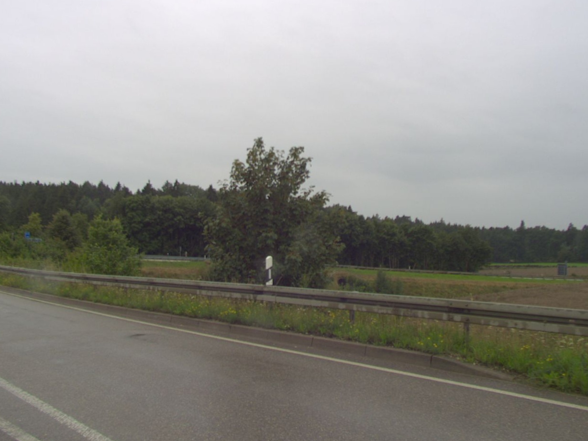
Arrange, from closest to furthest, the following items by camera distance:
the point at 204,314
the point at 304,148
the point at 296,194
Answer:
1. the point at 204,314
2. the point at 304,148
3. the point at 296,194

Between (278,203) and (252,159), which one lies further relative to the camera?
(278,203)

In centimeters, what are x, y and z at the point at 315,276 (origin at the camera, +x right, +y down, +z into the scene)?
(65, 163, 1439)

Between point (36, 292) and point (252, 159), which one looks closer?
point (252, 159)

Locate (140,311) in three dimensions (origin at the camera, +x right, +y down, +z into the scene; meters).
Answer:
(-3.69, 2.12, 11.20)

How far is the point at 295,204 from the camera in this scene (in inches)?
583

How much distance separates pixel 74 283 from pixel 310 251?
25.9ft

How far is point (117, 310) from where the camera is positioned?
38.8 feet

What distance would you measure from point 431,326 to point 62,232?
5335 cm

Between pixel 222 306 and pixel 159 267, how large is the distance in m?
65.5

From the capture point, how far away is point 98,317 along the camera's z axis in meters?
10.7

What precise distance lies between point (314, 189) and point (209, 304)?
5.91m

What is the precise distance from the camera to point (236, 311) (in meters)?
9.23

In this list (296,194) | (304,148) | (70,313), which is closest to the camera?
(70,313)

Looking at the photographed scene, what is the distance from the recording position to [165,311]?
10.8 meters

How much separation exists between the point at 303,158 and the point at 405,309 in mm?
9581

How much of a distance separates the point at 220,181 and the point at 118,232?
44.6ft

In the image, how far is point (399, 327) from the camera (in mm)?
14079

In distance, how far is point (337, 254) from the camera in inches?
552

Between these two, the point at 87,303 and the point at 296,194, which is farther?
the point at 296,194

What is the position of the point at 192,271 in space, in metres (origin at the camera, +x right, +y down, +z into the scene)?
(-16.23, 7.88, 75.32)

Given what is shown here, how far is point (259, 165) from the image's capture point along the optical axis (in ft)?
48.5

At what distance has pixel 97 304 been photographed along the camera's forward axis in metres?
12.7
